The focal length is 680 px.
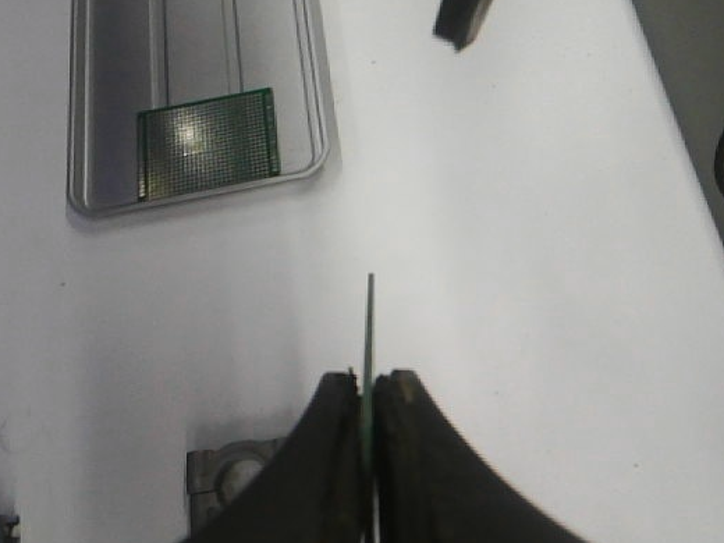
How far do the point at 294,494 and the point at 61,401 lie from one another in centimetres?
29.7

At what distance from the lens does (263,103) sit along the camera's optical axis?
0.381m

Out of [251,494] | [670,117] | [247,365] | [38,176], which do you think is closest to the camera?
[251,494]

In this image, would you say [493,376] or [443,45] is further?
[443,45]

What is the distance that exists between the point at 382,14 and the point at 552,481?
0.268 meters

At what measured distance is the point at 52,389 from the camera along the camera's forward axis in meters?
0.338

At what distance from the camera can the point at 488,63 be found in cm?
37.8

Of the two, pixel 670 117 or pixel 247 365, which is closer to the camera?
pixel 247 365

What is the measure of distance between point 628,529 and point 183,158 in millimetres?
283

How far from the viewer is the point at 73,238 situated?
0.365 metres

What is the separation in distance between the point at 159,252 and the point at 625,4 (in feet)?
0.944

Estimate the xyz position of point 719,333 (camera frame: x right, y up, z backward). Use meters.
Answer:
(0.164, -0.028, -0.317)

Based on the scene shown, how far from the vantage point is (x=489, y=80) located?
0.375 metres

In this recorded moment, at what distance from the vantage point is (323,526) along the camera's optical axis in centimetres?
6.8

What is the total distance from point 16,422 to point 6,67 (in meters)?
0.210

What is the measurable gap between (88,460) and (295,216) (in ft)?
0.503

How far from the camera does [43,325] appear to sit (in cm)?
35.0

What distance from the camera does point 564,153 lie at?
13.99 inches

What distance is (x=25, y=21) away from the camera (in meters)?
0.417

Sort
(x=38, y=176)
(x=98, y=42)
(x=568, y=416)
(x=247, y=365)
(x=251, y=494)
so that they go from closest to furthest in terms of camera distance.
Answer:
1. (x=251, y=494)
2. (x=568, y=416)
3. (x=247, y=365)
4. (x=38, y=176)
5. (x=98, y=42)

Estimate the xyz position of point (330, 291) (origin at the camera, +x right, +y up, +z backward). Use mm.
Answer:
(-16, -10, -343)

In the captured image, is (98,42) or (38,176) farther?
(98,42)

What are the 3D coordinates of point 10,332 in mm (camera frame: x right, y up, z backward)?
(-177, -30, -350)
